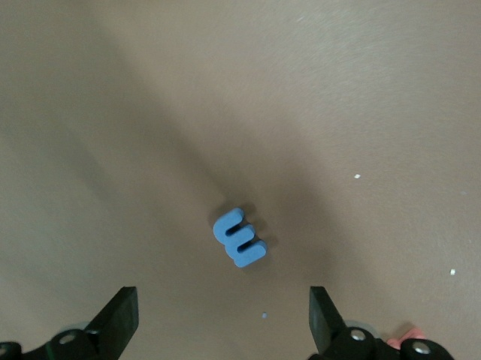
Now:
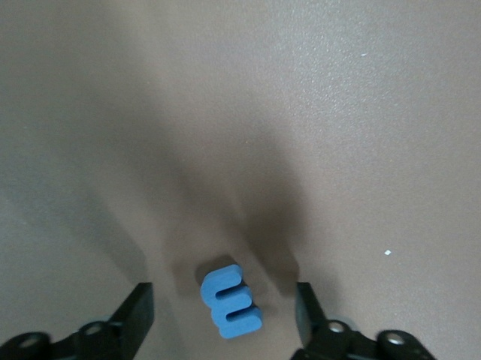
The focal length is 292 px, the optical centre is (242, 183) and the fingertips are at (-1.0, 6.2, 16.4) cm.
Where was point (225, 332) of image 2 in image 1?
[239, 262]
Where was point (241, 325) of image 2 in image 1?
[250, 254]
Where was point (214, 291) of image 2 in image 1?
[224, 230]
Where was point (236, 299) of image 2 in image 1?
[241, 233]
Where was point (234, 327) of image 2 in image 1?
[244, 257]
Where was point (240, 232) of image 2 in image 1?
[246, 185]
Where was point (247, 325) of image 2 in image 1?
[254, 253]
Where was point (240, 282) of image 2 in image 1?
[242, 220]
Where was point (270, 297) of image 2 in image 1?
[271, 230]
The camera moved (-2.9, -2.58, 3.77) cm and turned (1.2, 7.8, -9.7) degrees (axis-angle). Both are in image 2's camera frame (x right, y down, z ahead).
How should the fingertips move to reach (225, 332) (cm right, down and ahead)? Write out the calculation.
Same point in image 1: (239, 262)
Lens distortion: small
Without the rotation = (239, 262) rotated by (-1.2, -7.8, 9.7) degrees = (185, 265)
Disparity in y = 265 - 332 = -67 px
Pixels from centre = 265 - 183 = 82 px
Depth = (focal length · move down - pixels from centre · move ahead) / disparity = (292 · (-2.58) - 82 · 3.77) / (-67) = (-753.36 - 309.14) / (-67) = -1062.5 / (-67) = 15.9 cm
Right of the camera ≈ -1.0 cm
Down from the camera ≈ 8.3 cm
Offset = (right, down, depth) - fingertips = (-1.0, 8.3, 15.9) - (-1.0, 6.2, 16.4) = (0.0, 2.1, -0.5) cm
Would the fingertips close on that exact spot? no
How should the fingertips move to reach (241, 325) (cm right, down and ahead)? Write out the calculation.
Same point in image 1: (250, 254)
Lens distortion: small
Without the rotation = (250, 254) rotated by (-1.2, -7.8, 9.7) degrees = (197, 258)
Disparity in y = 258 - 325 = -67 px
Pixels from centre = 258 - 183 = 75 px
Depth = (focal length · move down - pixels from centre · move ahead) / disparity = (292 · (-2.58) - 75 · 3.77) / (-67) = (-753.36 - 282.75) / (-67) = -1036.11 / (-67) = 15.5 cm
Right of the camera = (x - centre x) · depth / focal length = (241 - 242) · 15.5 / 292 = -0.1 cm
Down from the camera = (y - centre y) · depth / focal length = (325 - 183) · 15.5 / 292 = 7.5 cm
Offset = (right, down, depth) - fingertips = (-0.1, 7.5, 15.5) - (-1.0, 6.2, 16.4) = (0.9, 1.3, -0.9) cm
Would the fingertips close on that exact spot? maybe
